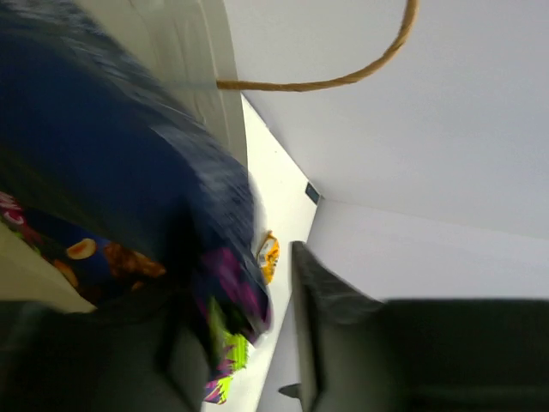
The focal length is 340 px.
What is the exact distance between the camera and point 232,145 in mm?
204

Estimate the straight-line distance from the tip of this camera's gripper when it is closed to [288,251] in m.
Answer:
0.758

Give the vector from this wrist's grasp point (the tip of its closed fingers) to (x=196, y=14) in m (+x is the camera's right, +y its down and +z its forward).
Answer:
(-0.032, -0.117, 0.022)

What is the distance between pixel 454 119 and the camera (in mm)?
498

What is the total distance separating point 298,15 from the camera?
0.410m

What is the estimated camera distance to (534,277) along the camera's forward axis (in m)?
0.785

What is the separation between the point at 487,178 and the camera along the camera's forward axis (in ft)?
2.046

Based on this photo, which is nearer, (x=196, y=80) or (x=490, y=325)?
(x=490, y=325)

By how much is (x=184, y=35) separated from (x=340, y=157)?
1.988ft

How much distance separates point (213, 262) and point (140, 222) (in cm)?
2.5

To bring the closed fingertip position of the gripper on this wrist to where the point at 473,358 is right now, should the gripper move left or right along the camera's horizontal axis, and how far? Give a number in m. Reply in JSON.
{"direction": "right", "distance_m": 0.024}

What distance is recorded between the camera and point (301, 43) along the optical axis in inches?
17.87

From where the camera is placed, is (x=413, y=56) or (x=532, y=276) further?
(x=532, y=276)

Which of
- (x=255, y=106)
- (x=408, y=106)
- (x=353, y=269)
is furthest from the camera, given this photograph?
(x=353, y=269)

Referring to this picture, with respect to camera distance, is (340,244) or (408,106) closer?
(408,106)

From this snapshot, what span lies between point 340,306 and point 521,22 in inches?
15.80

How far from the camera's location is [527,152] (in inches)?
20.33

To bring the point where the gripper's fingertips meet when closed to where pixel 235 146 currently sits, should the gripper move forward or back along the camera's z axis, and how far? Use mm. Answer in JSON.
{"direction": "forward", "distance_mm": 54}

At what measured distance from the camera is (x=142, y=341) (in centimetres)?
7.0

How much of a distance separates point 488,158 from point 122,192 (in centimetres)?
63.0

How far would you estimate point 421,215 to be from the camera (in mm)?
929

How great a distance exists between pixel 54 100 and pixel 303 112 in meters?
0.560

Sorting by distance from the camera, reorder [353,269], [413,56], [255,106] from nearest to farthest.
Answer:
1. [413,56]
2. [255,106]
3. [353,269]

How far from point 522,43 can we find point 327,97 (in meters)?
0.265

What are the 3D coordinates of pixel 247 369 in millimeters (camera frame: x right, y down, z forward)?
(-50, 391, 819)

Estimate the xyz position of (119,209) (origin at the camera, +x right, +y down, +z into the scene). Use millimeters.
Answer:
(-44, 0, 100)

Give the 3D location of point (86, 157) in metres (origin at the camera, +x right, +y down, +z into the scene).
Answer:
(-0.052, -0.015, 0.096)
